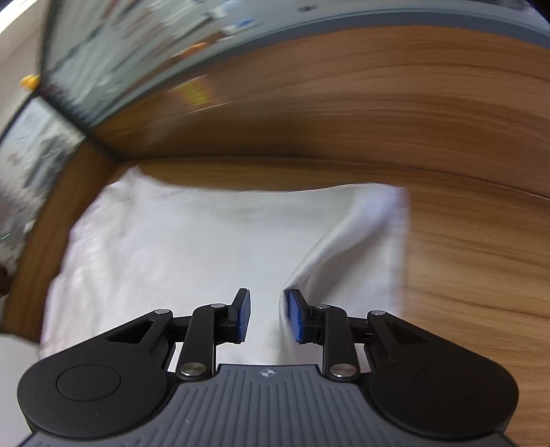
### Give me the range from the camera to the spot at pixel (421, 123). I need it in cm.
Approximately 16.4 centimetres.

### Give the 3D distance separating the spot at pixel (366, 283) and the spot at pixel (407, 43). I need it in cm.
They're about 16.6 centimetres apart.

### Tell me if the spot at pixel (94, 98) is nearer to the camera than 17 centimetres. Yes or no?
No.

